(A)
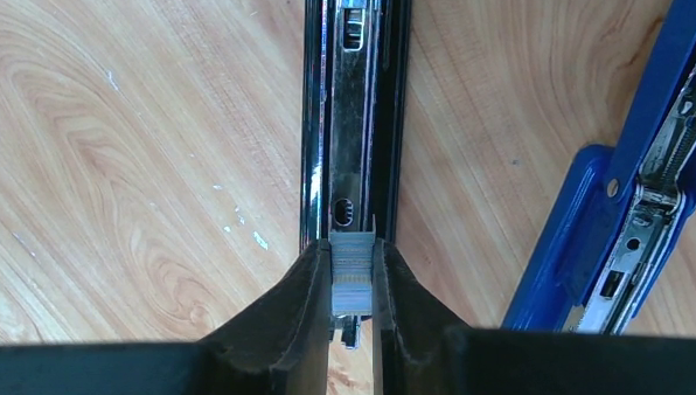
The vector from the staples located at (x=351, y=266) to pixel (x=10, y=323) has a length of 182 millimeters.
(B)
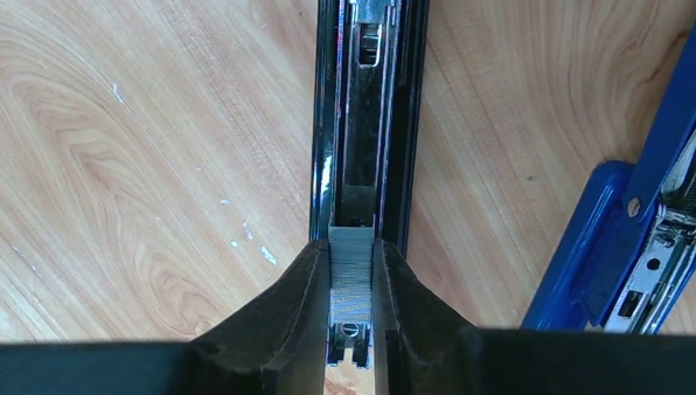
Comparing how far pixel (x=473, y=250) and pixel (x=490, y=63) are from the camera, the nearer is pixel (x=490, y=63).
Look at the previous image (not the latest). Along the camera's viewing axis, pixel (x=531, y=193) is 180 millimeters out.
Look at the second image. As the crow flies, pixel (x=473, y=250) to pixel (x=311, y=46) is 93 millimeters.
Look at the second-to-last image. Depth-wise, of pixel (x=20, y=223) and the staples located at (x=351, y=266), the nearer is the staples located at (x=351, y=266).
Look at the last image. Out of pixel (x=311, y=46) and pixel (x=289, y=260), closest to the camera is pixel (x=311, y=46).
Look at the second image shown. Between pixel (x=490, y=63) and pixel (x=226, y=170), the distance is 97 millimeters.
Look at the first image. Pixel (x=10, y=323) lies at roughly 230 millimeters from the camera.
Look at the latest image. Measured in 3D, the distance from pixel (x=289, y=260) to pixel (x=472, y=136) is 83 millimeters.
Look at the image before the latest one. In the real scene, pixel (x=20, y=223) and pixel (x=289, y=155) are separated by 119 millimeters, point to point.
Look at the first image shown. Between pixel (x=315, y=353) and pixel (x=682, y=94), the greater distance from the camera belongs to pixel (x=682, y=94).
